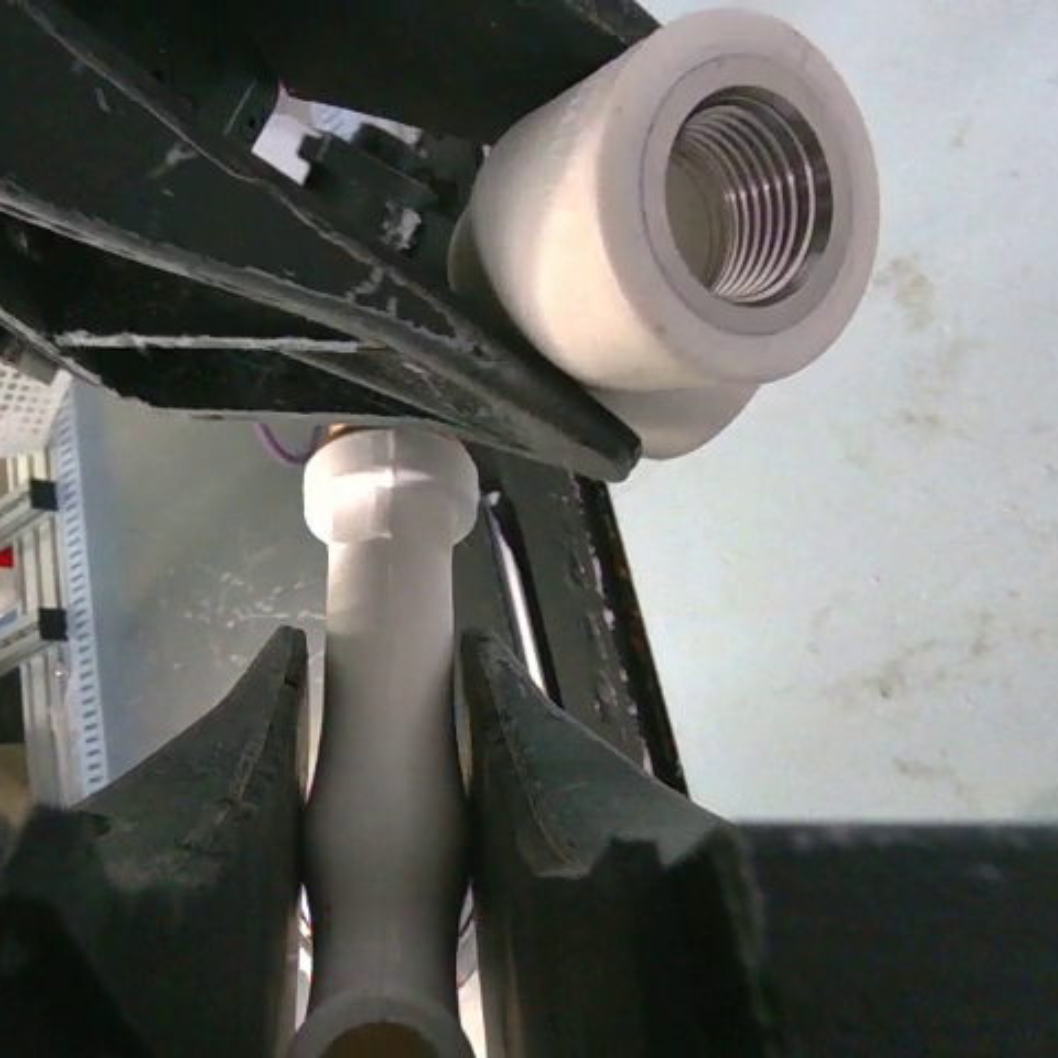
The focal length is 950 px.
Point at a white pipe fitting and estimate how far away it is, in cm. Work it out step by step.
Location: (668, 232)
Edge pixels: (532, 341), (854, 101)
Size in the image = √((854 - 532)² + (341 - 101)²) = 402 px
Physical size ≈ 4.2 cm
Distance from the camera = focal length × physical size / size in the image = 950 × 4.2 / 402 = 9.9 cm
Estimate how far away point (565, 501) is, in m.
0.521
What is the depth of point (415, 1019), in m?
0.095
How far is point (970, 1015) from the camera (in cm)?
3.0
